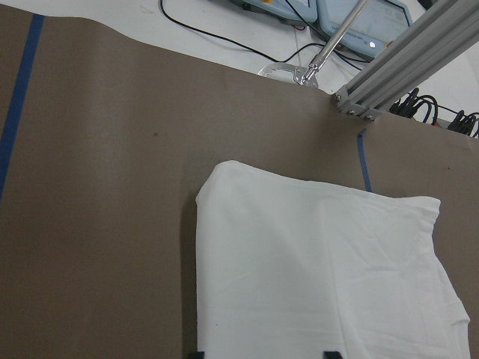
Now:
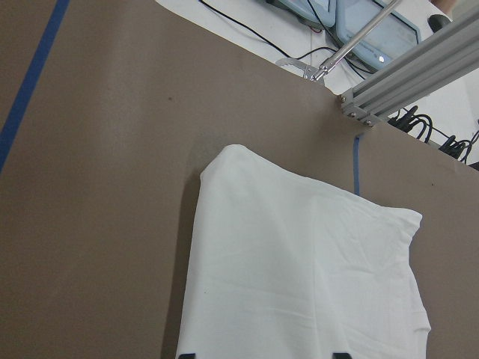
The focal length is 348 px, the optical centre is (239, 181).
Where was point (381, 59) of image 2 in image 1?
[371, 45]
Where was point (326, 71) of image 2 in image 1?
[317, 68]
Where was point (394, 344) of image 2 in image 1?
[432, 343]
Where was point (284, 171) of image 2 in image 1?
[285, 181]
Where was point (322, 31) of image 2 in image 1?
[306, 27]
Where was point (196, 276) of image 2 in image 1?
[206, 308]
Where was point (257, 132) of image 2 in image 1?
[250, 145]
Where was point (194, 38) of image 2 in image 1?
[170, 62]
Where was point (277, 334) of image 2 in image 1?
[302, 355]
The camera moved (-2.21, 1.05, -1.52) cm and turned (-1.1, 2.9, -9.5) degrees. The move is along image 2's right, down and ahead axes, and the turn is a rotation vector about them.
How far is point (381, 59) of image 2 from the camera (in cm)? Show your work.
Match in image 1: (371, 45)
Lens distortion: small
With the camera's turn undone = (371, 45) rotated by (1.1, -2.9, 9.5) degrees = (373, 62)
Parallax in x = 373 - 381 = -8 px, too small to triangulate
Depth by eye ≈ 77.0 cm
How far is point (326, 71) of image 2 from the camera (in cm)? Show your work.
Match in image 1: (317, 68)
Lens distortion: small
With the camera's turn undone = (317, 68) rotated by (1.1, -2.9, 9.5) degrees = (317, 75)
Parallax in x = 317 - 326 = -9 px, too small to triangulate
Depth by eye ≈ 66.3 cm
